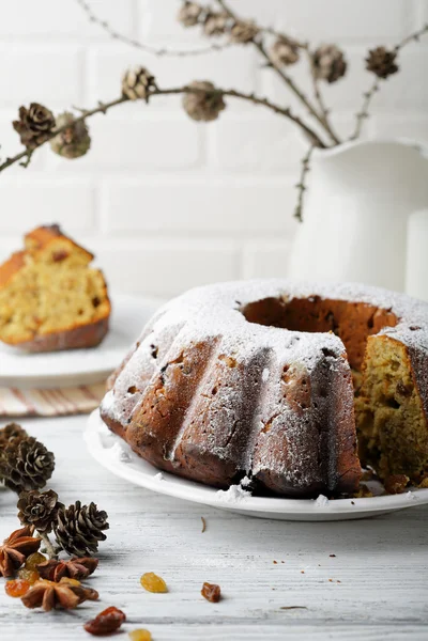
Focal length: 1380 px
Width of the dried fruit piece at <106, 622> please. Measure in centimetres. About 0.8 centimetres
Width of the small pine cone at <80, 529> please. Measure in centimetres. About 2.0 centimetres
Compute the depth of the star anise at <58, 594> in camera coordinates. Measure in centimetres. About 49.9 centimetres
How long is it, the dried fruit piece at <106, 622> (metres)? About 0.015 metres
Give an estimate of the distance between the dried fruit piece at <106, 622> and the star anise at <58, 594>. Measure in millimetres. About 26 millimetres
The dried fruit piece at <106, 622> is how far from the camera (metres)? About 0.481 metres
